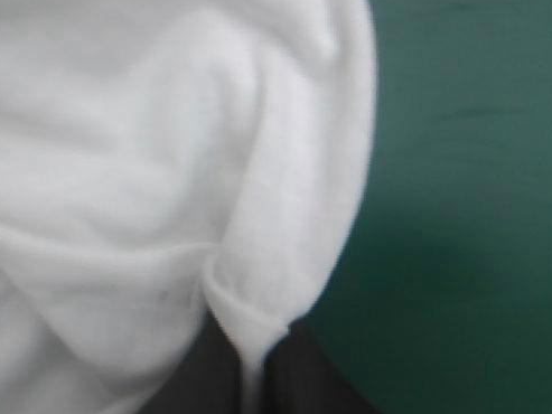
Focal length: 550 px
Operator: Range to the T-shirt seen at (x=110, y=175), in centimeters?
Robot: roughly 11 centimeters
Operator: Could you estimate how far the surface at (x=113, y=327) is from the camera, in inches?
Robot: roughly 4 inches
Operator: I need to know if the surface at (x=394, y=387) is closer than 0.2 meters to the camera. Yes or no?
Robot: yes
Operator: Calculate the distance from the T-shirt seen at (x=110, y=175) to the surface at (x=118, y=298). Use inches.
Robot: roughly 1 inch
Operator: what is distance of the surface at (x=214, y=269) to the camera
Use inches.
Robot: roughly 4 inches
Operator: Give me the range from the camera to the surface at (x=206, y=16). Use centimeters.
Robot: roughly 10 centimeters
